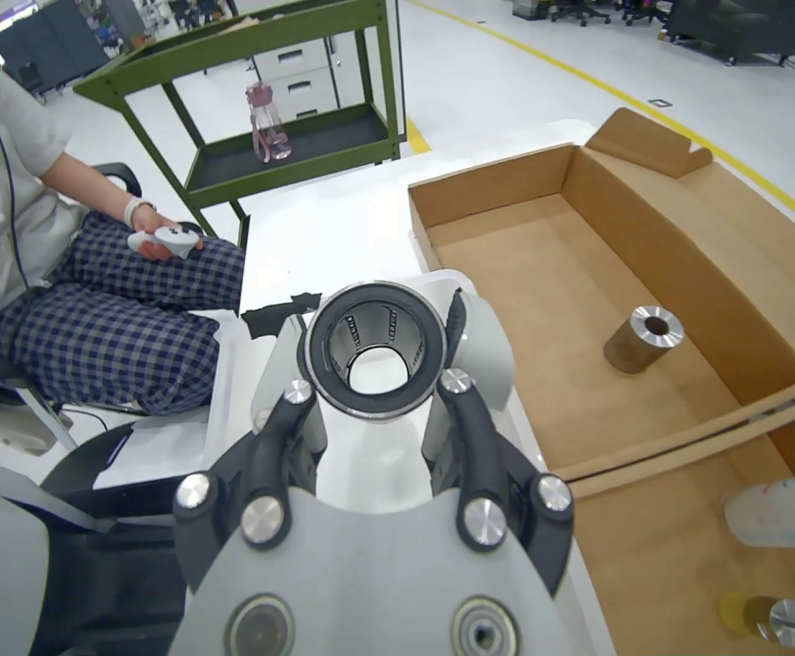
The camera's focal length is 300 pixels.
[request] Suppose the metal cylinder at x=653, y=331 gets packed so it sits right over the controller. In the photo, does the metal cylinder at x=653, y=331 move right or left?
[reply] left
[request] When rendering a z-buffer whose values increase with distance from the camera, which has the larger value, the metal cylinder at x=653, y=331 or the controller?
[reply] the controller
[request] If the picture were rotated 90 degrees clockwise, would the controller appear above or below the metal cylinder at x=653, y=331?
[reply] above
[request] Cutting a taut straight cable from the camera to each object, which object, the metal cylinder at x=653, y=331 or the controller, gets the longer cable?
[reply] the controller
